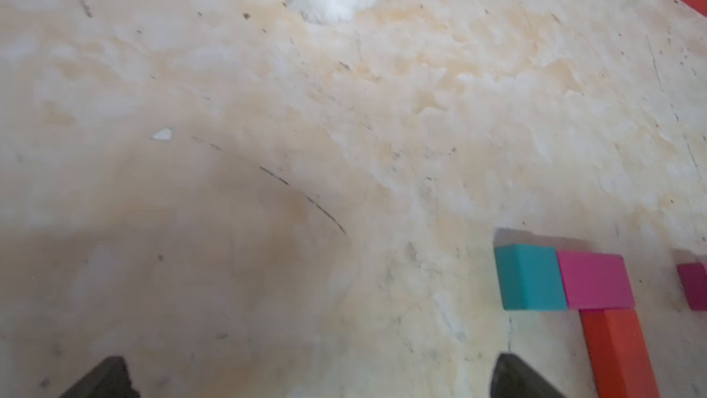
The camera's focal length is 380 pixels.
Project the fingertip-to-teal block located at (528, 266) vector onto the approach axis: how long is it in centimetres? 8 centimetres
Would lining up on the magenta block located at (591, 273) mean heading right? yes
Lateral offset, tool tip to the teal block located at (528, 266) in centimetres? 11 centimetres to the right
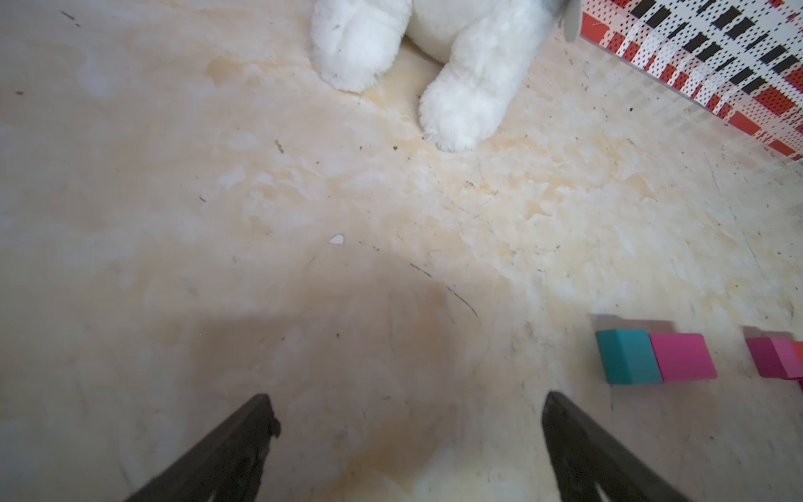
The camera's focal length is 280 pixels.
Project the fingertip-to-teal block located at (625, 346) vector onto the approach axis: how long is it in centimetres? 7 centimetres
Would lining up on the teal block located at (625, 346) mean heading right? yes
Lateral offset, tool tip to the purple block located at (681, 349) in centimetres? 18 centimetres to the right
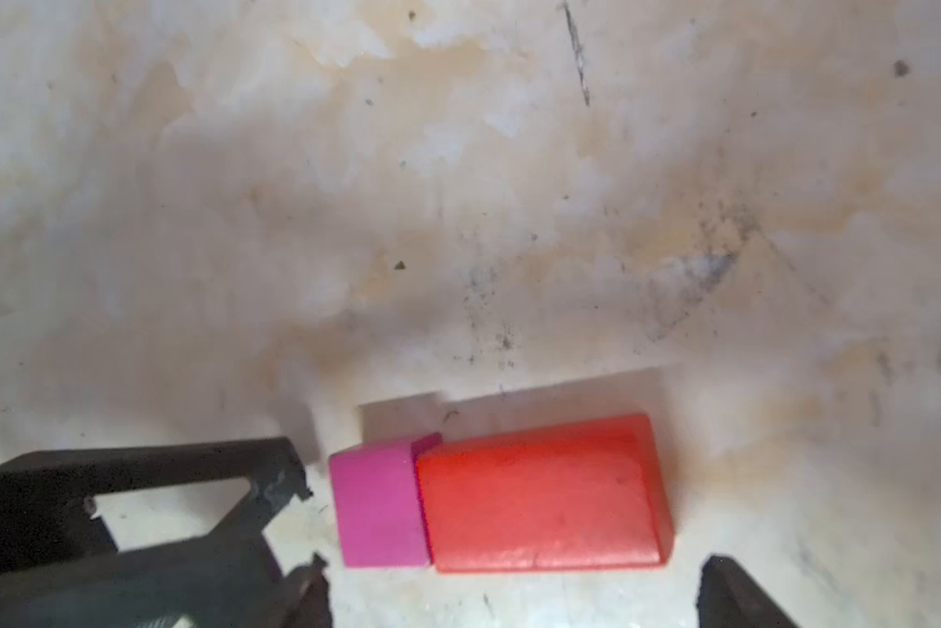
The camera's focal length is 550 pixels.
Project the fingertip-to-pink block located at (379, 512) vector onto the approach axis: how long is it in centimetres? 5 centimetres
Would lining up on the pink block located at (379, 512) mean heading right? no
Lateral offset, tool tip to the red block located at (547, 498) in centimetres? 1 centimetre to the right
